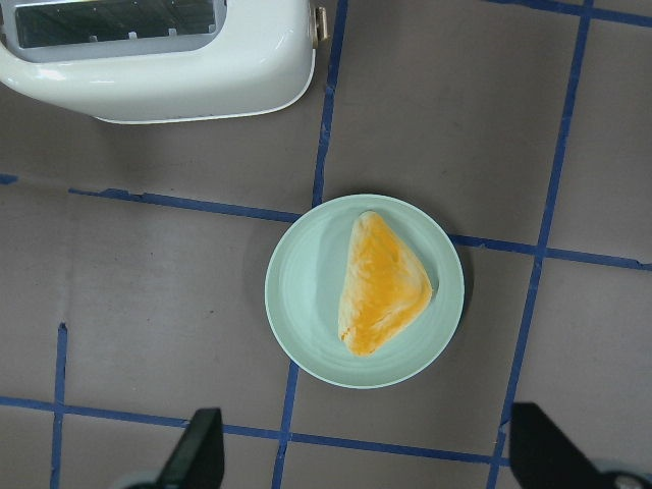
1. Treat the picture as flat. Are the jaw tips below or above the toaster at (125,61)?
In the picture, the jaw tips are below the toaster at (125,61).
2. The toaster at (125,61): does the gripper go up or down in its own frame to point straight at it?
In the gripper's own frame, the vertical direction toward the toaster at (125,61) is up.
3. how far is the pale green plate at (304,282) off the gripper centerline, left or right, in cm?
Roughly 3.8 cm to the left for the pale green plate at (304,282).
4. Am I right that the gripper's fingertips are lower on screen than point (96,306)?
Yes.
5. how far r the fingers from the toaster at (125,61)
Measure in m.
Close to 0.270 m.
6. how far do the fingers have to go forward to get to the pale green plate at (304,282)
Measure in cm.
Looks like 32.5 cm.
